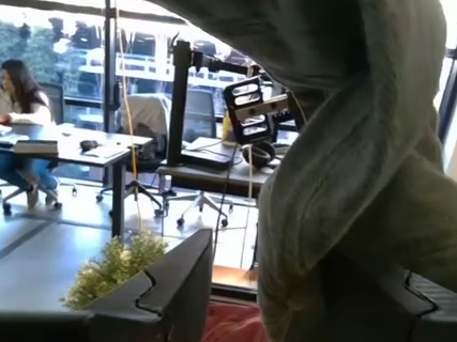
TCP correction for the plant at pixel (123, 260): left: 0.16 m / down: 0.20 m
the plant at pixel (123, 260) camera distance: 0.47 m
